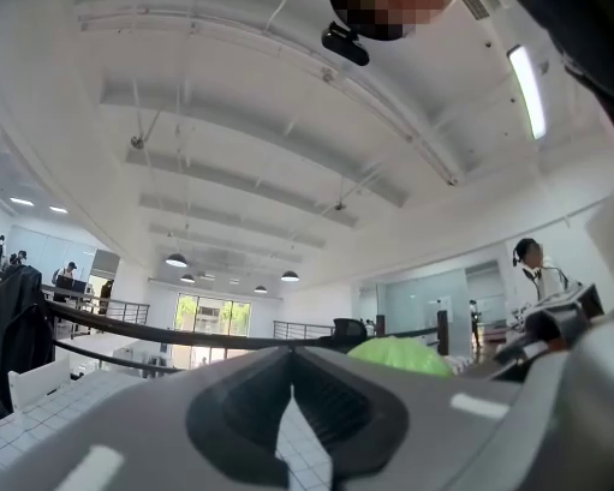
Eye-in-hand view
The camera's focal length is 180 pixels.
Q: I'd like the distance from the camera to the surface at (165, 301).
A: Around 486.4 centimeters.
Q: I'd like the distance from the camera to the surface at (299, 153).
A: Around 262.1 centimeters.
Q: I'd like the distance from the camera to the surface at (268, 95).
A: Around 194.3 centimeters.
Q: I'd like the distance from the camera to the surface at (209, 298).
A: Around 545.8 centimeters.
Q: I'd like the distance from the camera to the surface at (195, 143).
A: Around 251.9 centimeters.
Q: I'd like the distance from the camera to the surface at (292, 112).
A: Around 219.1 centimeters.
